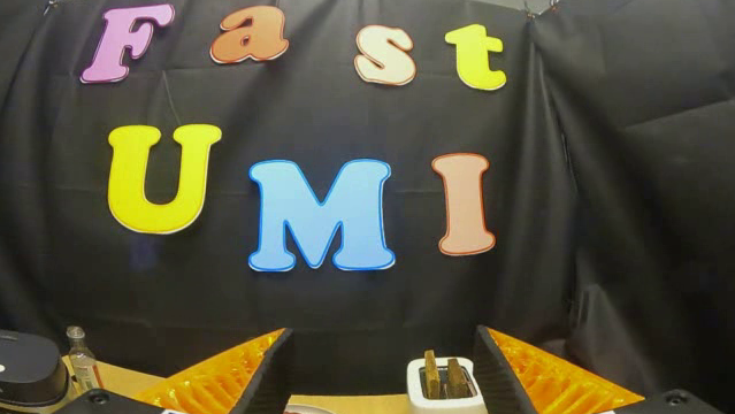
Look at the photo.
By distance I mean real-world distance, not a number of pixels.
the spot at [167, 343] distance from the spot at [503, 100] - 134.0 centimeters.
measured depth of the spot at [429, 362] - 55.5 centimeters.
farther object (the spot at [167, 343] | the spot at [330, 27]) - The spot at [330, 27].
